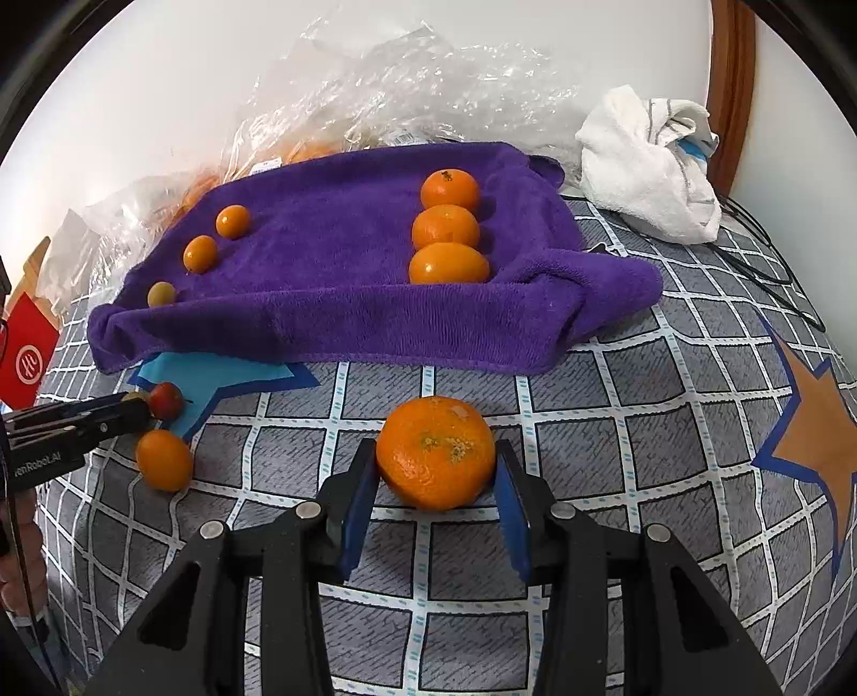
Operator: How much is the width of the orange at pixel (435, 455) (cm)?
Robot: roughly 4.0 centimeters
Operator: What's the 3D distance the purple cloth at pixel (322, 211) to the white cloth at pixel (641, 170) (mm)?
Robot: Best guess: 262 millimeters.
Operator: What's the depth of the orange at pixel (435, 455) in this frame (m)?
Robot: Roughly 0.100 meters from the viewpoint.
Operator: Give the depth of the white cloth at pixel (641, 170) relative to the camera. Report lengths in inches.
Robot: Estimated at 6.8 inches.
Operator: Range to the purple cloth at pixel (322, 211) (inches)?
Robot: 10.0 inches.
